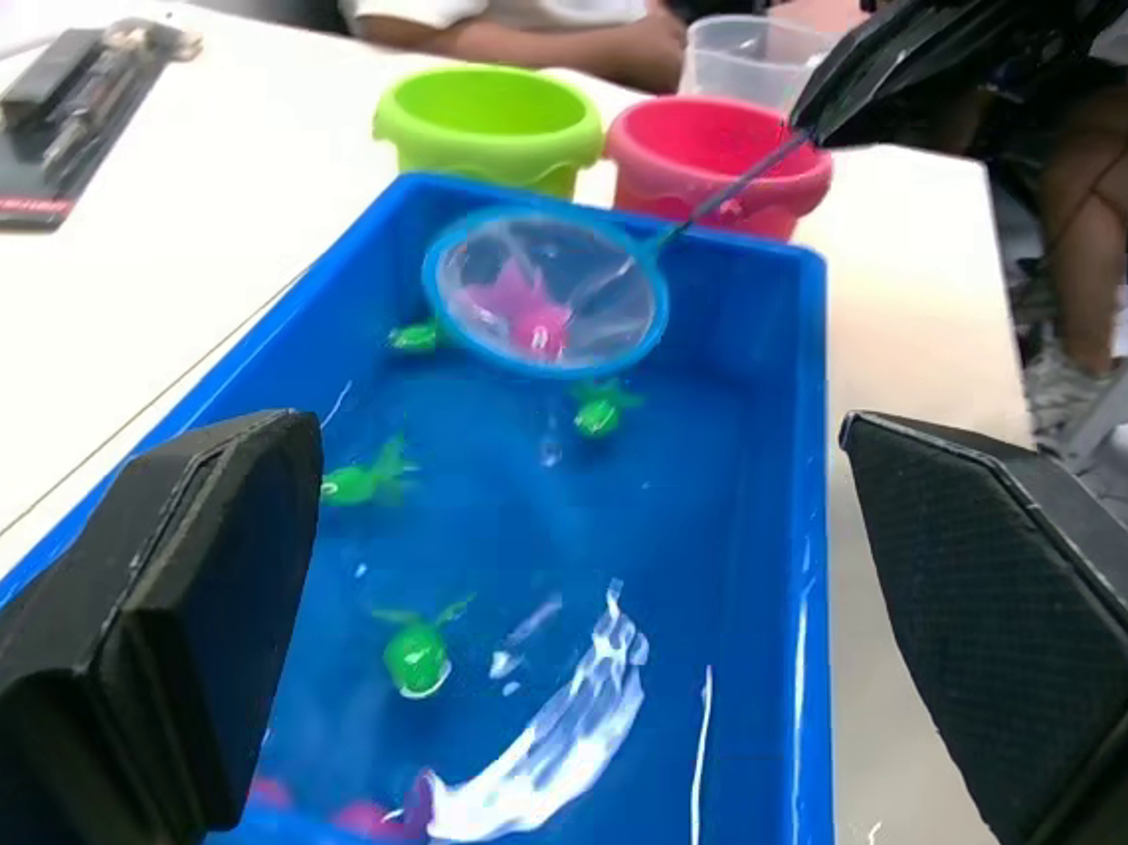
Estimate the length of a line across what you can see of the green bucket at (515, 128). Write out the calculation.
True size ≈ 11.3 cm
Edges: (378, 106), (603, 143)
Size in pixels = sqrt((603 - 378)^2 + (143 - 106)^2) = 228 px
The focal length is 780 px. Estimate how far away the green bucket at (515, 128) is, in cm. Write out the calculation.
Depth = focal length * true size / size in pixels = 780 * 11.3 / 228 = 38.7 cm
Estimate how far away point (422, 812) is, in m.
0.21
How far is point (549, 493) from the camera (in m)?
0.30
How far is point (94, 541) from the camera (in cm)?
6.2
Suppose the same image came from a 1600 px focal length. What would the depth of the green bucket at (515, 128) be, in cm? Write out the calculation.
Depth = focal length * true size / size in pixels = 1600 * 11.3 / 228 = 79.3 cm
